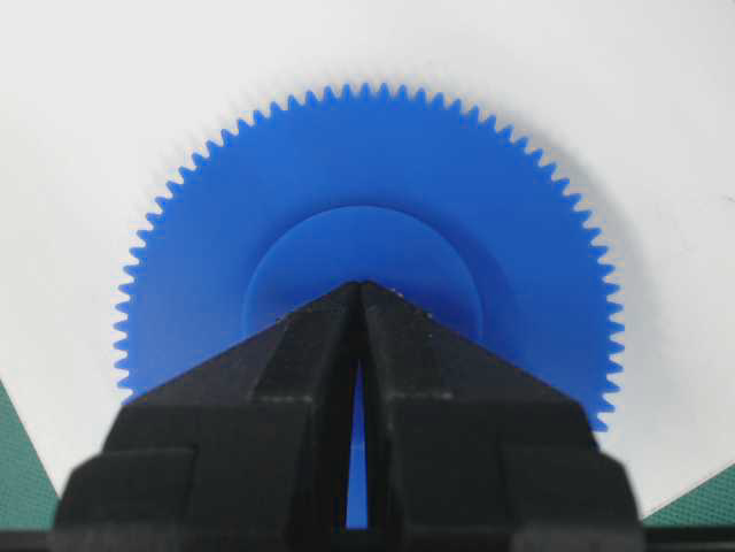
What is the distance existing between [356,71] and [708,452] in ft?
0.430

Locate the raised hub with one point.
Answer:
(362, 259)

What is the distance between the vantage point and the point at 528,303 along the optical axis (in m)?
0.175

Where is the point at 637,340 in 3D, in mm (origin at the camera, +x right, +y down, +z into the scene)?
(69, 14, 188)

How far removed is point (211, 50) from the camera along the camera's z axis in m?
0.199

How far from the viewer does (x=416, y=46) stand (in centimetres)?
19.4

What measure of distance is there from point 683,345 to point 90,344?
154 mm

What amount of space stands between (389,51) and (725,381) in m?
0.119

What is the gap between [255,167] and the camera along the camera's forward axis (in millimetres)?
179

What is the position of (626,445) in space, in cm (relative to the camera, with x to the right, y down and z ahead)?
(6.6, 4.0, 18.7)

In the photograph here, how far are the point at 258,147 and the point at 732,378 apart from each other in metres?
0.129

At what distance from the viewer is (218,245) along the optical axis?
0.583 feet

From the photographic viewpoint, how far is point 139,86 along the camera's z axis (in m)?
0.201

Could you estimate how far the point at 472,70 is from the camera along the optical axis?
0.636 ft

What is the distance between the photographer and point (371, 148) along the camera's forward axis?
0.583 feet
